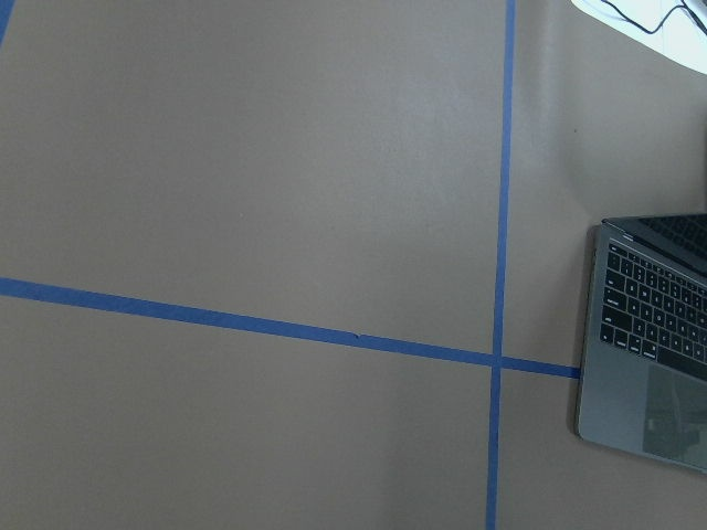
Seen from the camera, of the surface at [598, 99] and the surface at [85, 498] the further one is the surface at [598, 99].
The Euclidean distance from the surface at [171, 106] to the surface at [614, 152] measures 448 mm.
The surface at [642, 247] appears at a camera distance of 532 mm.
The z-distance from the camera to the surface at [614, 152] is 547 mm.
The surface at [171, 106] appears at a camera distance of 353 mm.
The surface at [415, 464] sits 391 mm from the camera.
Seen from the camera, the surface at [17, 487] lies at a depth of 283 mm.
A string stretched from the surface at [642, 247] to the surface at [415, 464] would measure 335 mm.
